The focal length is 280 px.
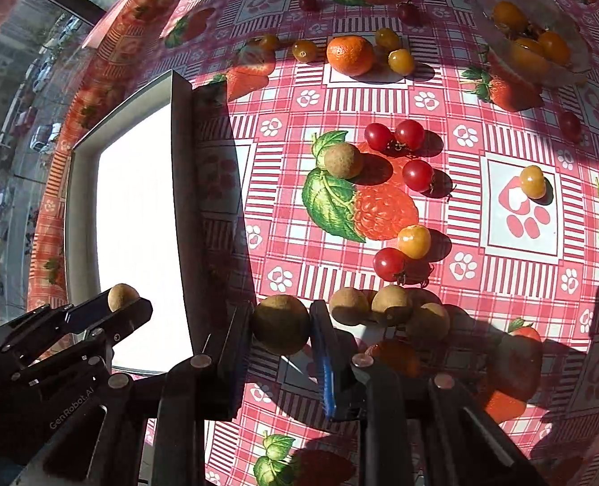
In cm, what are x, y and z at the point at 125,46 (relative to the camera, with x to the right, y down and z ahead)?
(-29.4, -34.4, 31.5)

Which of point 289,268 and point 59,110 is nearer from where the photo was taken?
point 289,268

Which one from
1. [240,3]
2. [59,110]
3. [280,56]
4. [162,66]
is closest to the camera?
[280,56]

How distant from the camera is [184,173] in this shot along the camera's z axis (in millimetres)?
219

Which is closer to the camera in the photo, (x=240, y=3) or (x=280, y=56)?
(x=280, y=56)

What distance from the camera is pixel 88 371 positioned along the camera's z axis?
91mm

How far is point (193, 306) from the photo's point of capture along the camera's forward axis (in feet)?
0.63

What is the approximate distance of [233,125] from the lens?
23.1cm

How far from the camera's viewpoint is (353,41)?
16.7 centimetres

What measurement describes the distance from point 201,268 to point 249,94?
6.50 inches

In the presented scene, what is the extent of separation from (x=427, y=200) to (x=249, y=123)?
0.16m

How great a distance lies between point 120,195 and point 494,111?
382mm

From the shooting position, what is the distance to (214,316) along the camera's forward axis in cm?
21.5

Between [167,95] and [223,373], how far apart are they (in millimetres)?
296

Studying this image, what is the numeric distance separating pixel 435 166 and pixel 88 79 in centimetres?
48.4

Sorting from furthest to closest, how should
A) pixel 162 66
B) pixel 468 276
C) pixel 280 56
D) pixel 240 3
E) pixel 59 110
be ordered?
pixel 59 110, pixel 162 66, pixel 240 3, pixel 280 56, pixel 468 276

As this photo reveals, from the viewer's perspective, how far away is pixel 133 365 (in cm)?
23.9

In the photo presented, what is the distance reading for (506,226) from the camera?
15.1 centimetres

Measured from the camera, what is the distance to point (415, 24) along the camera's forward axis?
0.600ft

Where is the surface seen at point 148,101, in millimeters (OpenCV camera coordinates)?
(-171, -163, 251)

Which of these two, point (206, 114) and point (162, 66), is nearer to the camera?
point (206, 114)

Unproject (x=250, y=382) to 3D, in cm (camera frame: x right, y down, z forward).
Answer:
(-3.8, 11.3, 20.0)

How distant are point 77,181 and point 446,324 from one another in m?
0.43
